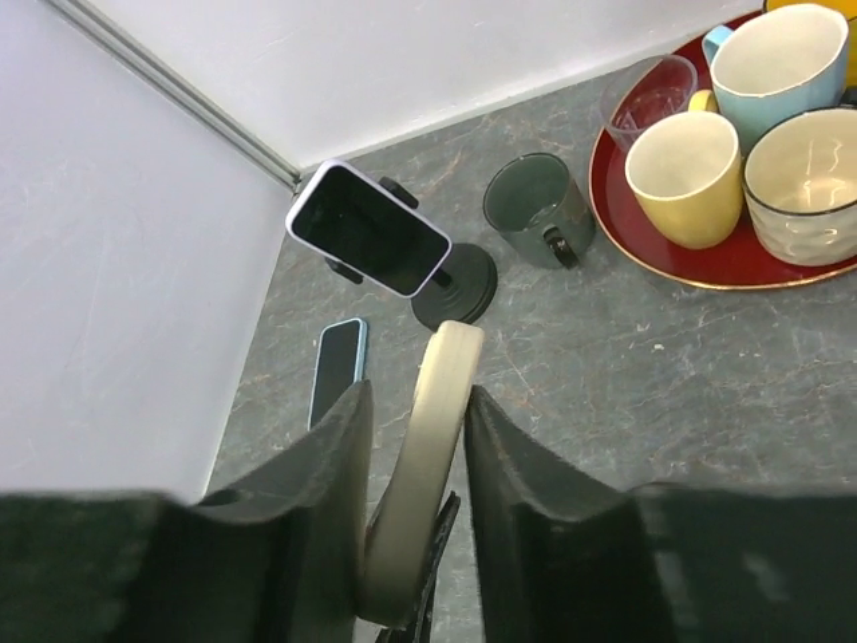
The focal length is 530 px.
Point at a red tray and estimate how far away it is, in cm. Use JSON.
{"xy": [737, 264], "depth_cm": 44.2}
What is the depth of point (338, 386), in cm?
65.3
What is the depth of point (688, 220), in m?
0.414
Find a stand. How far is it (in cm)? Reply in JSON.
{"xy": [459, 291], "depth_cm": 59.2}
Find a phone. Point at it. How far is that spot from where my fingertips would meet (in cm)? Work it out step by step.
Where the fingertips would meet: at (419, 396), depth ≈ 14.9 cm
Phone: at (343, 215), depth ≈ 43.7 cm
Ahead = object depth - fingertip depth = 43.7 - 14.9 = 28.8 cm
Right of the fingertips ≈ -6.7 cm
Down from the fingertips ≈ -11.0 cm
Distance = sqrt(ahead^2 + right^2 + down^2) = sqrt(28.8^2 + (-6.7)^2 + (-11.0)^2) = 31.5 cm
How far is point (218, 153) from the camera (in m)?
0.880
